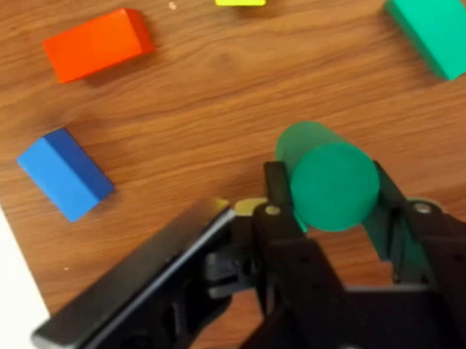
From the image, the width of the blue block is estimated at 1.5 in.
Judging from the image, the blue block is about 2.3 in long.
Measured from the camera, the blue block is 11.5 in away.
